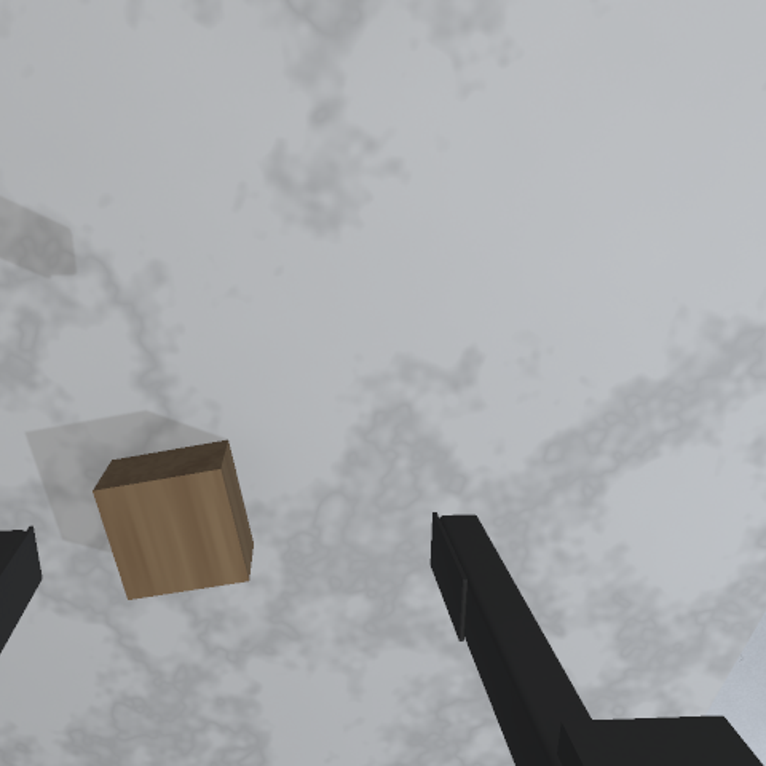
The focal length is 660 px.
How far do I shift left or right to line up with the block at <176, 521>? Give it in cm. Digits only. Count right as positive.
-2.1
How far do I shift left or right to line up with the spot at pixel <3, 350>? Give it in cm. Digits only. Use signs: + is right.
-7.1
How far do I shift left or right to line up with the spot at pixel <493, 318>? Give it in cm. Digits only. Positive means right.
6.9
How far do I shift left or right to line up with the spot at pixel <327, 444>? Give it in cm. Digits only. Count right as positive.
2.3
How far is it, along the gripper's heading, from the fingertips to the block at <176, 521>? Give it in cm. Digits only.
5.7
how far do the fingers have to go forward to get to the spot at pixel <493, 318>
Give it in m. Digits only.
0.074
